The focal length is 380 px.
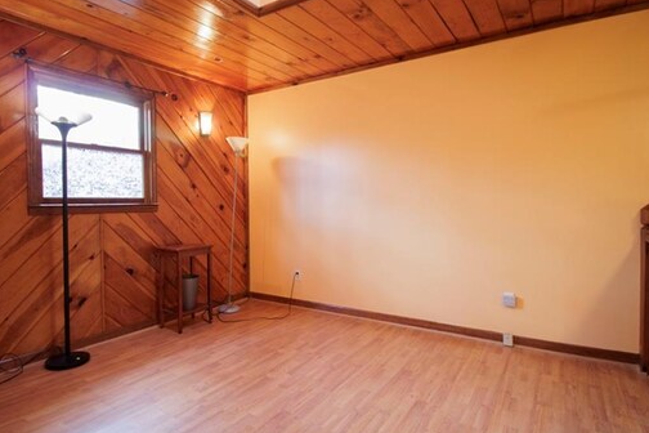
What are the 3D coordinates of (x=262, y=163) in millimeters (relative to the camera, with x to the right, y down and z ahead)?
(-745, -628, 4521)

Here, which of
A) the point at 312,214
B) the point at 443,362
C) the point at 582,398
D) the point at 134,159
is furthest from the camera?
the point at 312,214

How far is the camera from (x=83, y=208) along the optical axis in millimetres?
2992

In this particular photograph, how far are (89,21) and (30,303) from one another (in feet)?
6.80

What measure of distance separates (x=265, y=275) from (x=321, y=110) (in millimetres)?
1984

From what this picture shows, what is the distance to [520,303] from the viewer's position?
312 cm

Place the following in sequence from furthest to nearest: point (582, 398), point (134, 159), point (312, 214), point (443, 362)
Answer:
point (312, 214) > point (134, 159) > point (443, 362) > point (582, 398)

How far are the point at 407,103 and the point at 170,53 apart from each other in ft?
7.05

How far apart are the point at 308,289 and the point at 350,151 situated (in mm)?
1555

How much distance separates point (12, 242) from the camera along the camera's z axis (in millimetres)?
2592

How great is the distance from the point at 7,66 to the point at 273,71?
7.13 ft

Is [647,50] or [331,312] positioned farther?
[331,312]

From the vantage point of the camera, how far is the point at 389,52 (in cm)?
345

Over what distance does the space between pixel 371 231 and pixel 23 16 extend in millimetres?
3188

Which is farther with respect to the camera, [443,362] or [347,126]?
[347,126]

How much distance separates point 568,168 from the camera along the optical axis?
293 centimetres

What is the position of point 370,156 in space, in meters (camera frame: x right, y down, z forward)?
(0.44, -0.58, 3.79)

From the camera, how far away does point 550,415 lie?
7.07 feet

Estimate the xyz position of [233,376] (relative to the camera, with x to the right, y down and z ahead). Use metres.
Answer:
(-0.62, 1.09, 2.56)

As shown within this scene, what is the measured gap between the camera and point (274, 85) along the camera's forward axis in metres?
4.35

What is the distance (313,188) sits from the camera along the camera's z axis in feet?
13.6

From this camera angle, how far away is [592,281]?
2876mm

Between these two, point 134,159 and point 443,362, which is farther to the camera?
point 134,159
